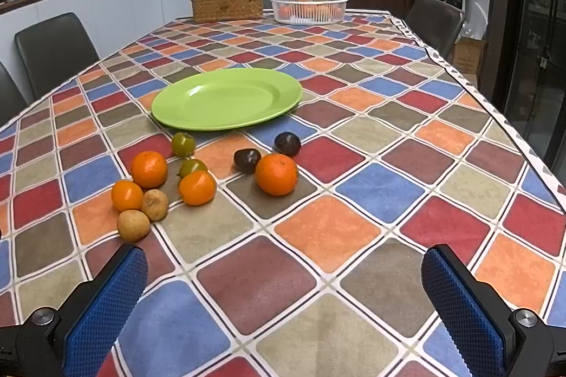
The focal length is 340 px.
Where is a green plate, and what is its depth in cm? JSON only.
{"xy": [224, 99], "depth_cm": 49.2}
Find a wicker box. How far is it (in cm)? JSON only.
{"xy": [239, 4], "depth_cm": 108.9}
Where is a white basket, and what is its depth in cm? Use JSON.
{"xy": [302, 8], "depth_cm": 94.9}
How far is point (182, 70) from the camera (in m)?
0.644
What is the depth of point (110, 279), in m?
0.083
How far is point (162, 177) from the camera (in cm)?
31.5
